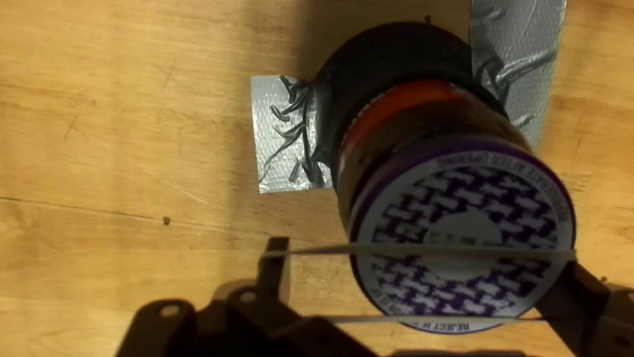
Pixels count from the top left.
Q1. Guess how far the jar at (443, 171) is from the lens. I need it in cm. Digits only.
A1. 12.6

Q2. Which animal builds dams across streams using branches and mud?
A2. The beaver

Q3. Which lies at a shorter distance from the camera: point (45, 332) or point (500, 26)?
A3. point (500, 26)

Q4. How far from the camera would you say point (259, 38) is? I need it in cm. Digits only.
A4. 23.7

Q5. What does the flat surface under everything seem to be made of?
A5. It seems to be made of wood.

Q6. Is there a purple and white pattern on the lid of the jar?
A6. Yes, the lid has a purple and white pattern.

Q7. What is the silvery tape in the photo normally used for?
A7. It is normally used to stick or hold things in place.

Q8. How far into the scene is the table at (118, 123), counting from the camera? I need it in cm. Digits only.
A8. 25.8

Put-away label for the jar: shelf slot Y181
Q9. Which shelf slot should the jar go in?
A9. Slot Y181

